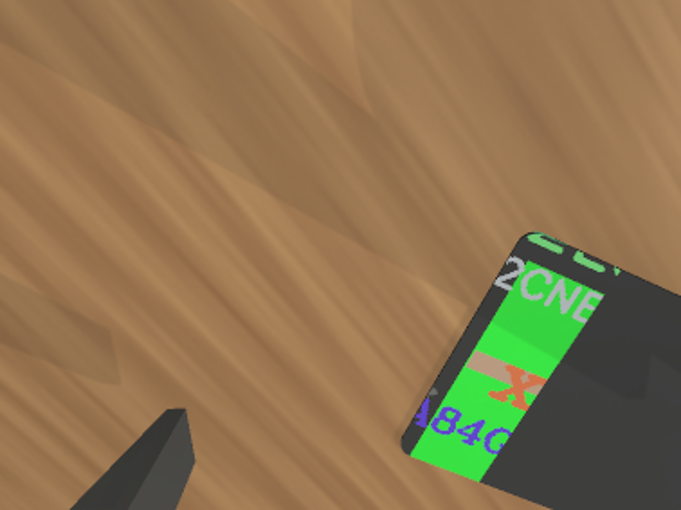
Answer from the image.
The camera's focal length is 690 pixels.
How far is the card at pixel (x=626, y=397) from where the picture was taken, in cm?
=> 12.6 centimeters or so.
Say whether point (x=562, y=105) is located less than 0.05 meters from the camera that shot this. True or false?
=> false
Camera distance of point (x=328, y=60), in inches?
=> I'd estimate 4.2 inches.
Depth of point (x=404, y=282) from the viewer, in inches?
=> Its depth is about 4.8 inches.
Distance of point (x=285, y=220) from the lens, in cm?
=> Close to 12.0 centimeters.
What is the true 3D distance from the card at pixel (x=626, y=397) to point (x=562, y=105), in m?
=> 0.059 meters
